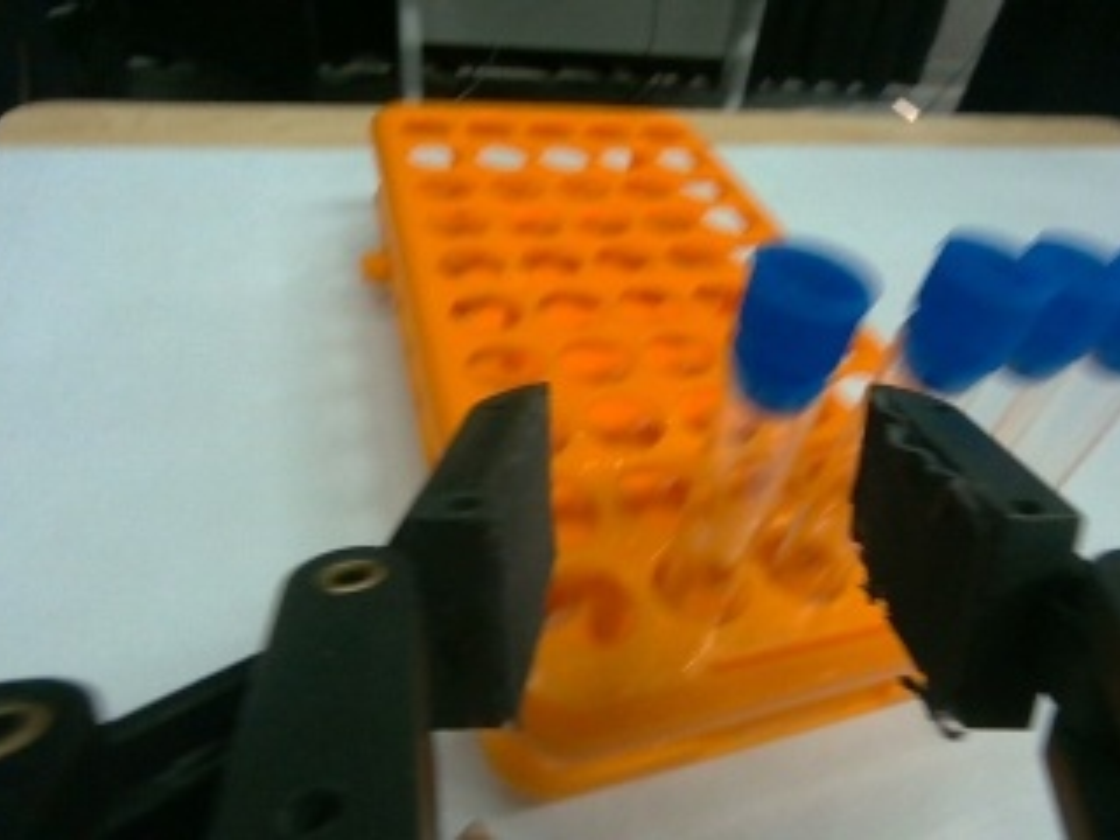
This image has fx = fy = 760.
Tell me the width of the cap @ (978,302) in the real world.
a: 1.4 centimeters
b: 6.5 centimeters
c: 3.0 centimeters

a: 1.4 centimeters

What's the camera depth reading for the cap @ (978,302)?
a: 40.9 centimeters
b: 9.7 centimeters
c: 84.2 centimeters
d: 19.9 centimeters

b: 9.7 centimeters

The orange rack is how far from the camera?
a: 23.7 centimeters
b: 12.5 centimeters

a: 23.7 centimeters

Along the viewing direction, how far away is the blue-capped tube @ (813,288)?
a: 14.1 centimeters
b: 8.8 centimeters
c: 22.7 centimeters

b: 8.8 centimeters

